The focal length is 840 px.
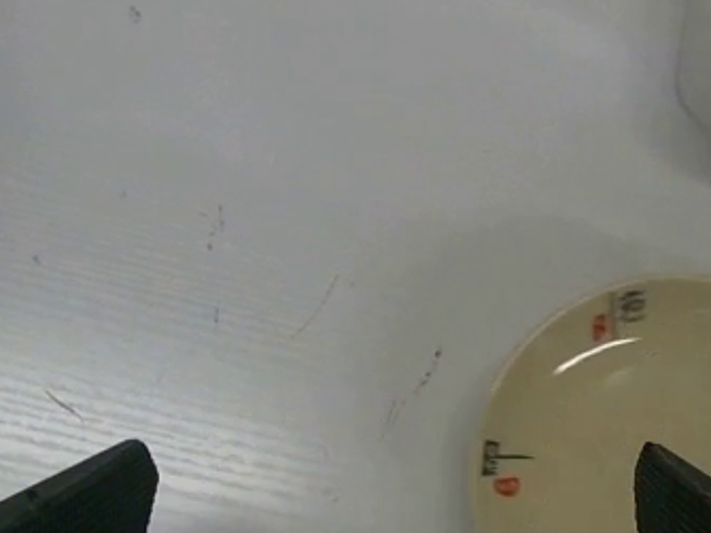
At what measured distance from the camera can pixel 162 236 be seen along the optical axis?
0.352 m

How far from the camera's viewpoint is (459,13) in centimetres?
40.6

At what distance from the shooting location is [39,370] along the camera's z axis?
0.328 m

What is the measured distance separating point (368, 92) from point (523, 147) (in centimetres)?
7.5

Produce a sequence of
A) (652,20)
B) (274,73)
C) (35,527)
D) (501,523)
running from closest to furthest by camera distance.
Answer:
(35,527) < (501,523) < (274,73) < (652,20)

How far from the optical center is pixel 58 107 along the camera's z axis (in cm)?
36.2

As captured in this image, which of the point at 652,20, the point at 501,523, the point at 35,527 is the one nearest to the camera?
the point at 35,527

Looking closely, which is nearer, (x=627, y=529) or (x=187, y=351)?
(x=627, y=529)

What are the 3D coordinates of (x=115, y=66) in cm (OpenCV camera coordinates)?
(-10.0, -8.3, 37.2)

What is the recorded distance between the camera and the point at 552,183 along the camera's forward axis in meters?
0.387

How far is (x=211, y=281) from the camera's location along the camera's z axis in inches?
13.74

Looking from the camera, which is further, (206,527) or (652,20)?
(652,20)

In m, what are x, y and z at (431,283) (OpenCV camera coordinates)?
(0.034, 0.008, 0.363)

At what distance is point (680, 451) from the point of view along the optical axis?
319mm

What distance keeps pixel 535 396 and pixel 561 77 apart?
0.167 meters

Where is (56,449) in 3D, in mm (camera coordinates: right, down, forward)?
(-114, 70, 320)

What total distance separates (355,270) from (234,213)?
56mm

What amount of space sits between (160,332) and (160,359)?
11 mm

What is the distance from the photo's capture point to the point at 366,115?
0.382 metres

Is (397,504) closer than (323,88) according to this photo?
Yes

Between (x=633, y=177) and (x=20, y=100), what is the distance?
27.2 centimetres

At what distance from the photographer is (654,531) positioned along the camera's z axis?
4.88 inches

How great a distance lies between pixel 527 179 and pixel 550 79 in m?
0.054
